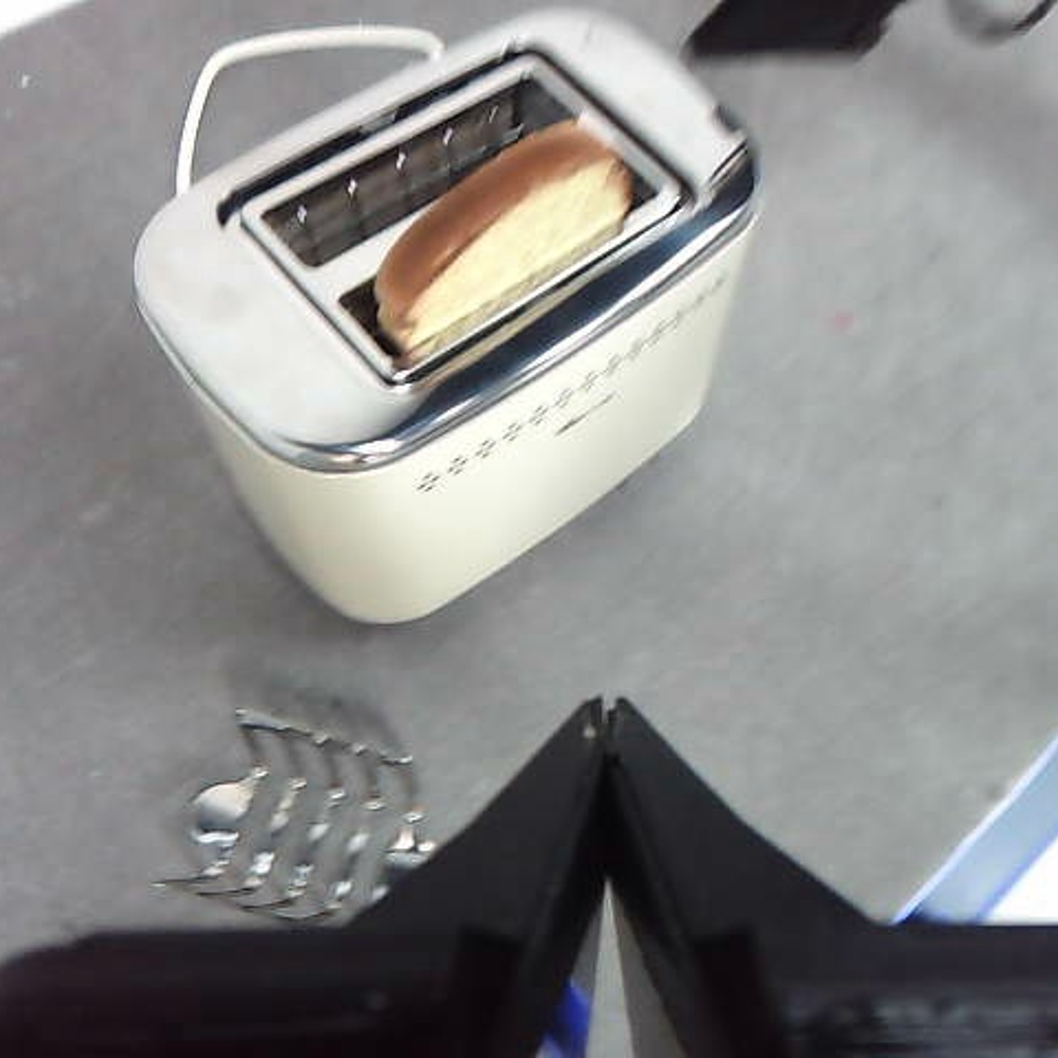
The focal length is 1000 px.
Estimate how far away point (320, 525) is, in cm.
40.4
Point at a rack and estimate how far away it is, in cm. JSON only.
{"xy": [305, 812], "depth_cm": 47.0}
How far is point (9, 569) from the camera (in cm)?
51.3
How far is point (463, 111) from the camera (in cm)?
44.1
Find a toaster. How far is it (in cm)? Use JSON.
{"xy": [481, 455], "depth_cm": 39.9}
